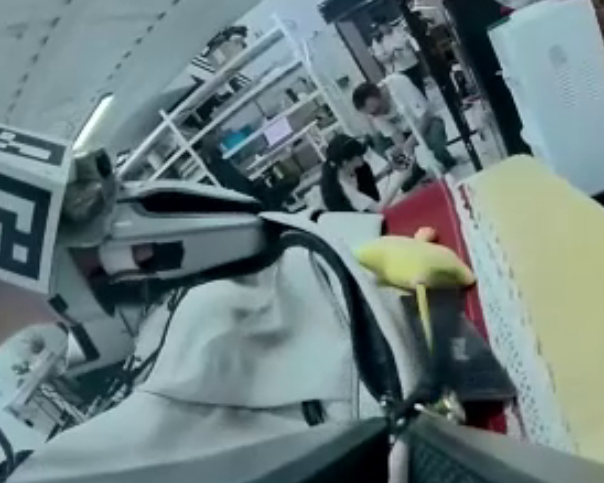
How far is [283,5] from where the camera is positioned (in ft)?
13.392

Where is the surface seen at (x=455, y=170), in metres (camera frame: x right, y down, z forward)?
(1.076, -0.527, 2.183)

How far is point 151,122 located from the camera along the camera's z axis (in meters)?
5.128

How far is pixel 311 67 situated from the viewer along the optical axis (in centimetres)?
356.8

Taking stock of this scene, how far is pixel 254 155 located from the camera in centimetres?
394.9

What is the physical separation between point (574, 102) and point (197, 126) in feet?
15.267

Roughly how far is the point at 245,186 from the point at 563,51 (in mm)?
2925

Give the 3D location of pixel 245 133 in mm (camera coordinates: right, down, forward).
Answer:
(-732, -1340, 4205)

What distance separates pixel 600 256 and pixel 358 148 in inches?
70.65

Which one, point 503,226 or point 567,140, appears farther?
point 567,140

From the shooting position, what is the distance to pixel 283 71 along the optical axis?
12.281 feet

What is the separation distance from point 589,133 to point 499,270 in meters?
0.959

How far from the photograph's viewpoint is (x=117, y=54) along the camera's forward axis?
3.780m

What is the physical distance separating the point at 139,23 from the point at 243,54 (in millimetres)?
1274

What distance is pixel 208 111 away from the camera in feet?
15.042

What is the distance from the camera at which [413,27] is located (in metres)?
1.184

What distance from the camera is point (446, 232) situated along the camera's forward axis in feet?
0.947

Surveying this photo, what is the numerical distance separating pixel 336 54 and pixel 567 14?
451.2 cm

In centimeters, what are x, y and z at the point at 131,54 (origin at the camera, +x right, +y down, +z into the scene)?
(-224.2, -230.0, 392.4)
